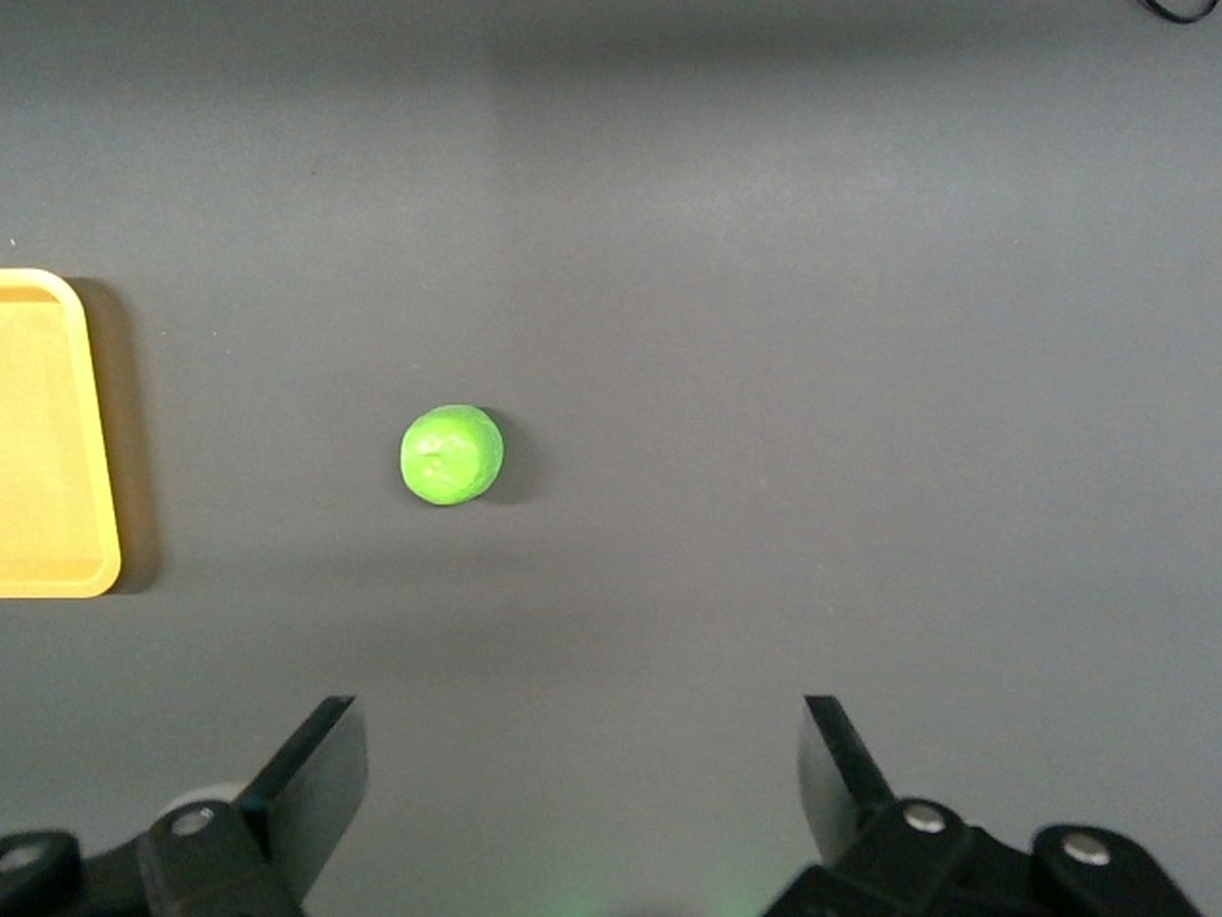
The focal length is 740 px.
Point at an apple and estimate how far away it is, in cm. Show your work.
Position in the image: (451, 453)
Endpoints: (400, 455), (503, 455)
Apparent size = 503 − 400 = 103 px
True size ≈ 7.7 cm
Distance = focal length × true size ÷ apparent size = 740 × 7.7 ÷ 103 = 55.3 cm
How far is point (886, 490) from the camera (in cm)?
59.1
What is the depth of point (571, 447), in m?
0.595
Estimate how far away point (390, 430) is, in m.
0.598
